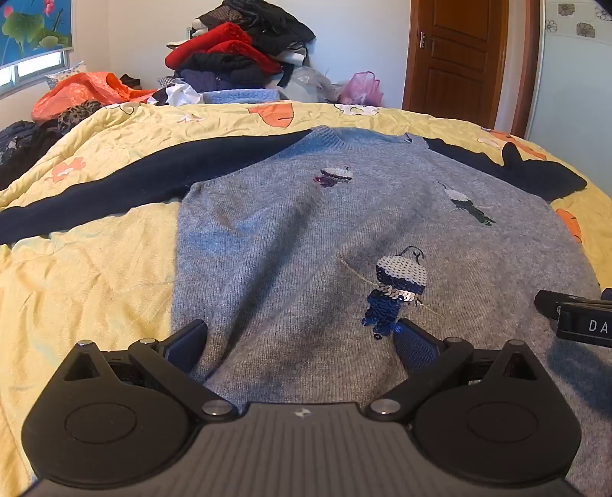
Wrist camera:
Which one is farther, camera-wise: the orange bag @ (80, 92) or the small grey knit sweater @ (291, 245)?
the orange bag
Depth to the yellow flowered bedspread @ (84, 275), please.
approx. 6.7 inches
Report the depth value at the brown wooden door @ (455, 57).
approx. 65.1 inches
Quick one: depth of the spot at pixel (404, 159)?
approx. 13.4 inches
